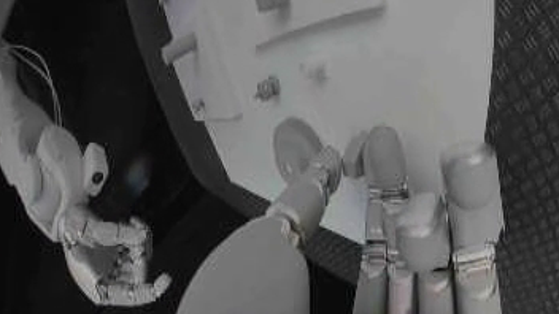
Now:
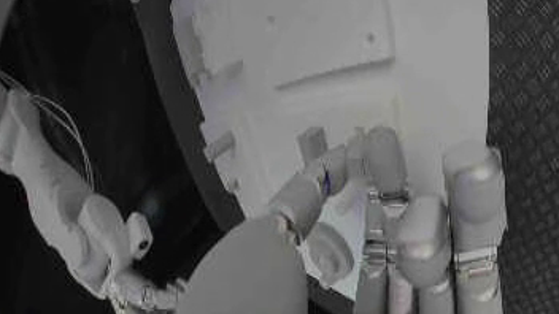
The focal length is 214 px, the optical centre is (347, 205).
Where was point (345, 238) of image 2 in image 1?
[316, 133]
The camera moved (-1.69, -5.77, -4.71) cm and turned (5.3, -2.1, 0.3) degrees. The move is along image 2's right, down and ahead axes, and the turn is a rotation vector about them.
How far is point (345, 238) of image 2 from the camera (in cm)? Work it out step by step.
Same point in image 1: (316, 133)
Lens distortion: too large to triangulate
Estimated depth ≈ 21.7 cm
